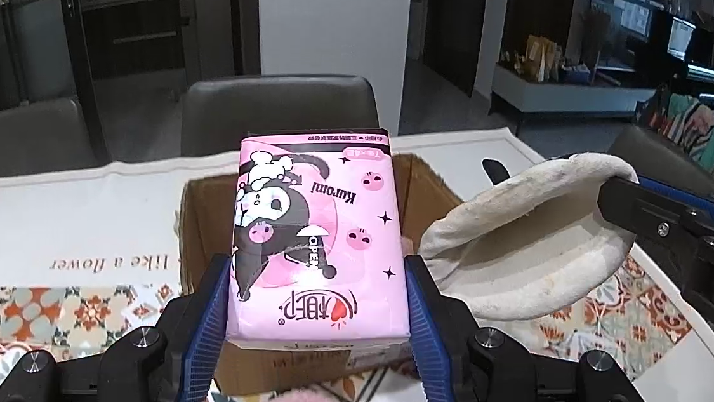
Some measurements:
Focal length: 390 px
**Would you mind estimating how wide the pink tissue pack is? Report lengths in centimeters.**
4.8 centimeters.

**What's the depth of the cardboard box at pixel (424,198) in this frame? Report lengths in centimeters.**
37.6 centimeters.

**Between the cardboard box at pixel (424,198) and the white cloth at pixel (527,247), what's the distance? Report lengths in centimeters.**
23.7 centimeters.

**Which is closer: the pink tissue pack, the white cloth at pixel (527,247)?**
The pink tissue pack.

